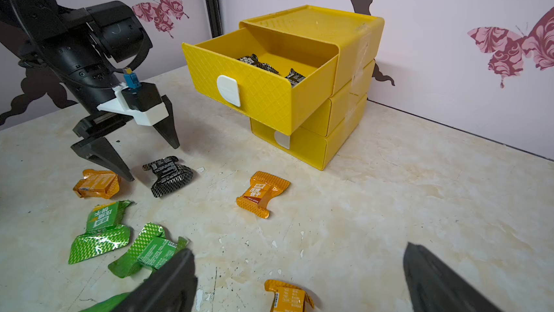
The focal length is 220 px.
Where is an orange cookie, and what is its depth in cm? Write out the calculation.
Position in the image: (96, 183)
Opposite edges: (96, 197), (97, 170)
Apparent size = sqrt((97 - 96)^2 + (197 - 170)^2) = 27 px
Physical size: about 4.7 cm
Depth = focal length * physical size / apparent size = 220 * 4.7 / 27 = 38.3 cm
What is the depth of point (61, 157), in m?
0.424
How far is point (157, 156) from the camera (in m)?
0.437
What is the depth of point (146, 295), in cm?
6.8
